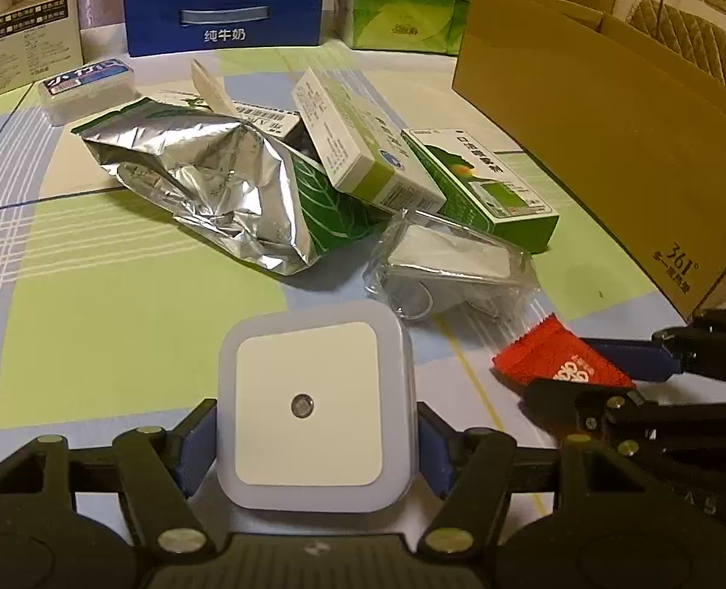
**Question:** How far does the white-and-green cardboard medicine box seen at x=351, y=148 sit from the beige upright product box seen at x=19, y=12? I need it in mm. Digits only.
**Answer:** 410

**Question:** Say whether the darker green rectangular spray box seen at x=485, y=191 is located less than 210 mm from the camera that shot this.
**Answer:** no

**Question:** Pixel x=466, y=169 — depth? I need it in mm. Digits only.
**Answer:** 285

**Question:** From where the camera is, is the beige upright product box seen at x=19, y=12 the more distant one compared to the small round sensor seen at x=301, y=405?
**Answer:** yes

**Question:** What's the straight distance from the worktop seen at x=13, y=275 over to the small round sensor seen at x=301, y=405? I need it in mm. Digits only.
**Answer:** 199

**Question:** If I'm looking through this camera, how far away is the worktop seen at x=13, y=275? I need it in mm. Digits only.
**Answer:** 204

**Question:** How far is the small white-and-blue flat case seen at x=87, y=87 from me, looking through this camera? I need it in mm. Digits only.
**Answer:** 312

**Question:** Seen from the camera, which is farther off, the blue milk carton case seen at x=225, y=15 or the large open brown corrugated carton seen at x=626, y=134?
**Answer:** blue milk carton case

